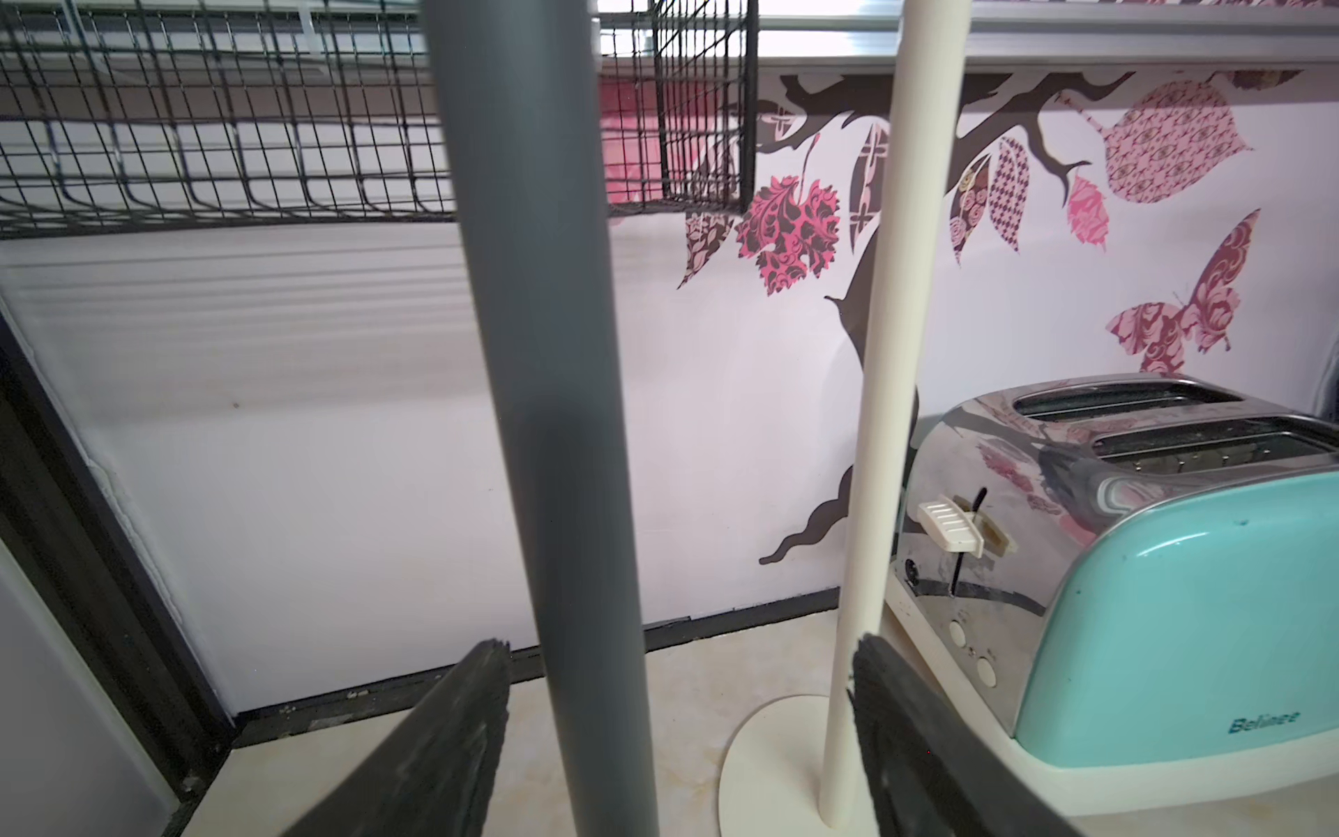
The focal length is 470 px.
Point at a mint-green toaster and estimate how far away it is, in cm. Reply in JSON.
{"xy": [1137, 614], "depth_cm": 22.7}
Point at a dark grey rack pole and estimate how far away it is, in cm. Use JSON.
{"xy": [569, 443], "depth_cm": 6.7}
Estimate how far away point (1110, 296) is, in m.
0.449
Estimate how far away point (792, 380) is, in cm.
39.5
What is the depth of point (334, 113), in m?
0.243
